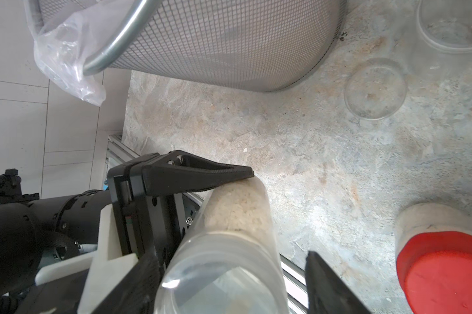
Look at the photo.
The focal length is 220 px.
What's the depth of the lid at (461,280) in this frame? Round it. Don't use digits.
fifteen centimetres
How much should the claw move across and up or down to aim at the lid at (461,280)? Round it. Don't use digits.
right by sixteen centimetres; down by six centimetres
